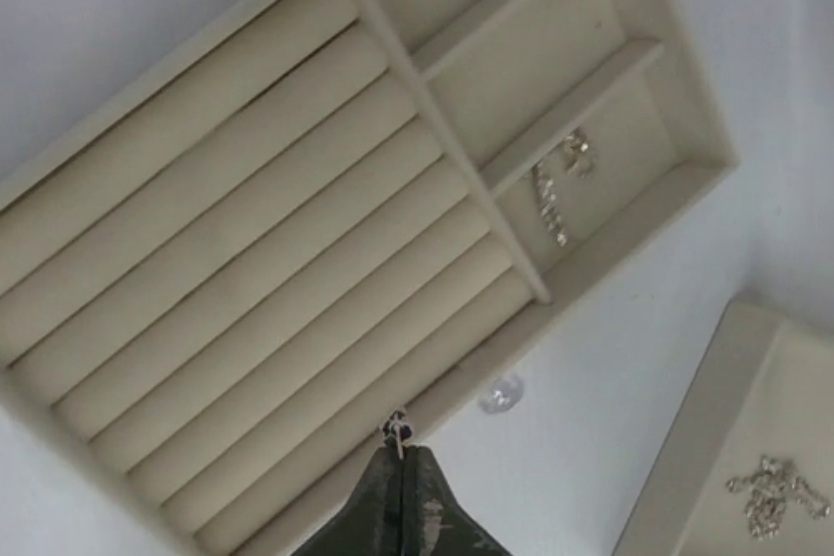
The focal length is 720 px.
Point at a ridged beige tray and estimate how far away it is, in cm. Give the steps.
Position in the image: (267, 263)
Edges: (188, 42), (476, 385)
Size in the image = √((476 - 188)² + (385 - 42)²) = 448 px
True size ≈ 13.3 cm
Distance = focal length · true size / size in the image = 720 · 13.3 / 448 = 21.4 cm
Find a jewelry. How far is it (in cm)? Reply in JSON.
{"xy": [776, 486], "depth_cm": 35.0}
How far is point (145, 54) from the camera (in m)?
0.196
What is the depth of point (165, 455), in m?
0.219
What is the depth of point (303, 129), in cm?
20.6
